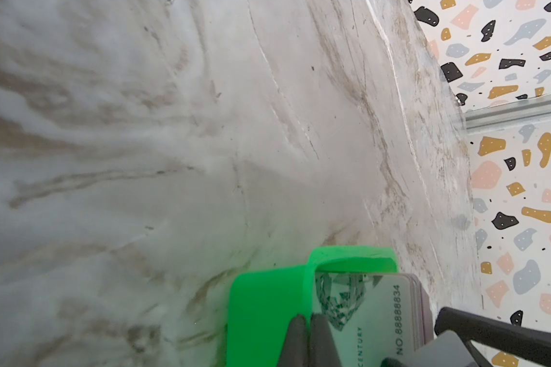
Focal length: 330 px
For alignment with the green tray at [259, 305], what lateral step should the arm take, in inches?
My estimate is 0.7 inches to the left.
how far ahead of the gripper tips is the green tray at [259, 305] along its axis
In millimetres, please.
18 millimetres forward.
